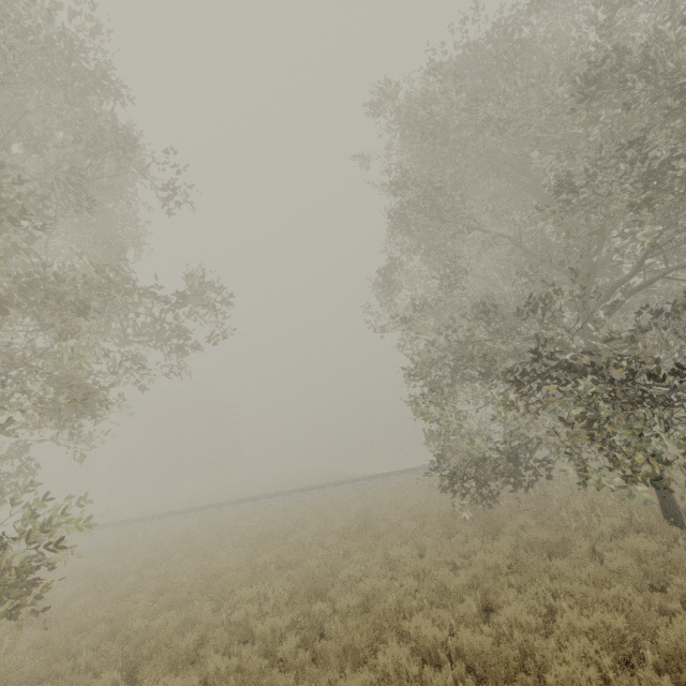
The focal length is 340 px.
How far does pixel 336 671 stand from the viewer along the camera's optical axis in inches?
208

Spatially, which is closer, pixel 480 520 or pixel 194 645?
pixel 194 645

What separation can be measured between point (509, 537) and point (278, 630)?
269 inches

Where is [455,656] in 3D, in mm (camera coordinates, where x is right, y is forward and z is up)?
(1825, 5590, -5109)

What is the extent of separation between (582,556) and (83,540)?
25.6 m

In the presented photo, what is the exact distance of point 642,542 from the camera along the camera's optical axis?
7.68 metres

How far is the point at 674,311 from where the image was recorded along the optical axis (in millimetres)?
7027

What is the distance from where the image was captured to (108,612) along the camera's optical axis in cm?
927

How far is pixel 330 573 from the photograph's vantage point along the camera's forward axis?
30.7 feet

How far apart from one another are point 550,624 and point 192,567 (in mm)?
11168

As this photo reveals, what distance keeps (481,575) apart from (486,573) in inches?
9.0

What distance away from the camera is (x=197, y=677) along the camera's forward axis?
527cm

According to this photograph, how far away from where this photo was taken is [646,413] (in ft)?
20.5

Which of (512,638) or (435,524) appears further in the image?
(435,524)

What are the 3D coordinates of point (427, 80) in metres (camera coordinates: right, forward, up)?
(2.74, 11.17, 8.54)

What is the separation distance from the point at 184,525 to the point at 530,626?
21427mm

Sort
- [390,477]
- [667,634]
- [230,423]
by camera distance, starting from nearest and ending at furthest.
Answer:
[667,634] → [390,477] → [230,423]

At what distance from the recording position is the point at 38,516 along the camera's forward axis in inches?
205

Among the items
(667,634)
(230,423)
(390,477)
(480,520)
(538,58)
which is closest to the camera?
(667,634)

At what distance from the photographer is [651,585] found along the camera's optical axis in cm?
695

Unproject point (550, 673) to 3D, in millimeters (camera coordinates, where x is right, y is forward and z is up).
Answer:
(2806, 4641, -4474)

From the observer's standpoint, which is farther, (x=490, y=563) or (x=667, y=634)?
(x=490, y=563)
